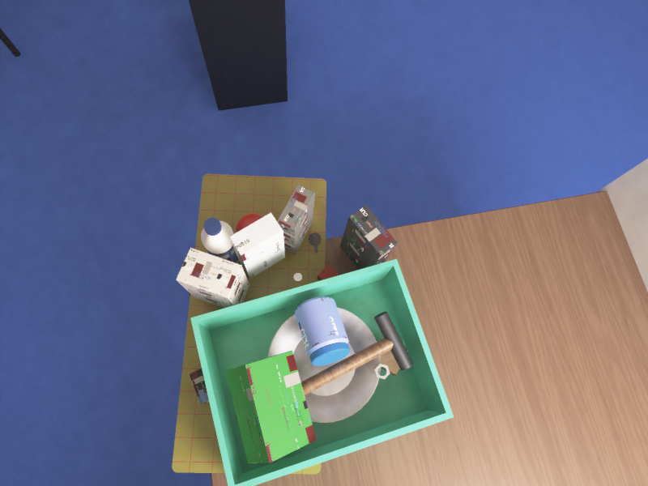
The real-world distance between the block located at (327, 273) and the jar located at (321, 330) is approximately 6.9 inches.
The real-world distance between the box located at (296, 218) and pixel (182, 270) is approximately 8.8 inches.
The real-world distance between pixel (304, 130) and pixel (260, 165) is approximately 9.9 inches.
